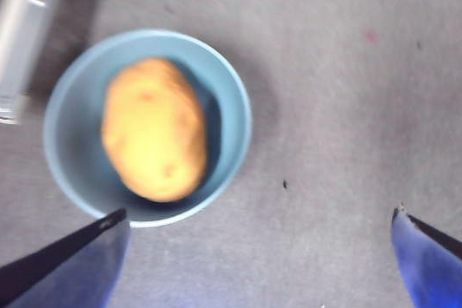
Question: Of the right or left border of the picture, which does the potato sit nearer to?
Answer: Left

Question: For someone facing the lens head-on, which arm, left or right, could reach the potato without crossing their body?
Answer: Right

